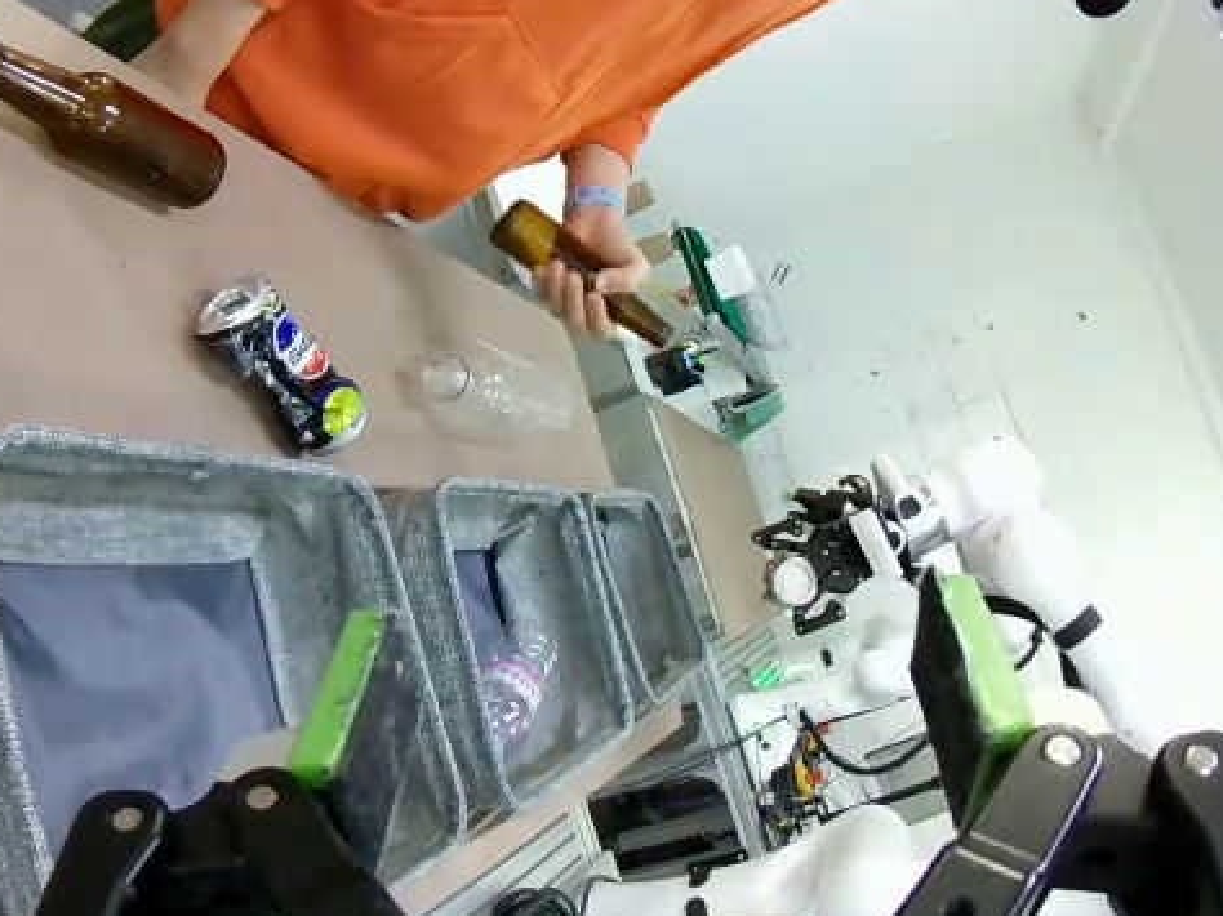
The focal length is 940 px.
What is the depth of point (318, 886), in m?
0.082
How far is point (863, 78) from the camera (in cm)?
338.8
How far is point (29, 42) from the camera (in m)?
0.515
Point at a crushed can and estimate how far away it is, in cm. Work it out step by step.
Position in the image: (282, 365)
Edges: (219, 293), (352, 440)
Apparent span = √((352 - 219)² + (440 - 293)²) = 198 px
Actual span ≈ 13.1 cm
Distance = focal length · actual span / apparent span = 940 · 13.1 / 198 = 62.2 cm
